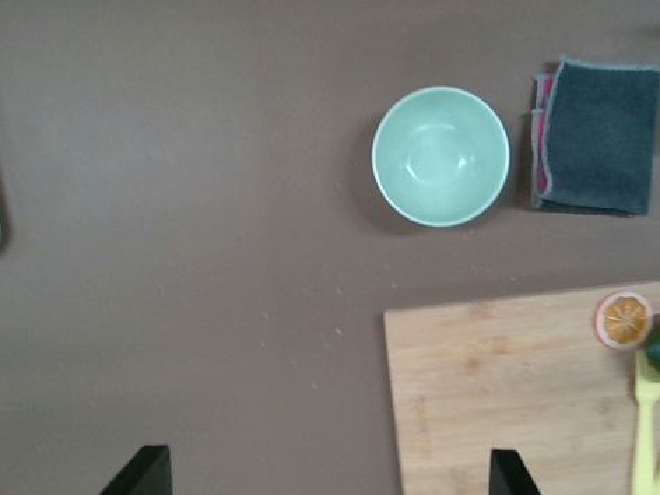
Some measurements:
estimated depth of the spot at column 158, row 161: 21.4 in
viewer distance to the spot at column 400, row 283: 21.1 in
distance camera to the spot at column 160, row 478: 5.7 in
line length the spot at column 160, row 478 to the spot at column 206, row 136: 17.1 in
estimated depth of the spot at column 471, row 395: 20.8 in
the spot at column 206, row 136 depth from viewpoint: 21.2 in
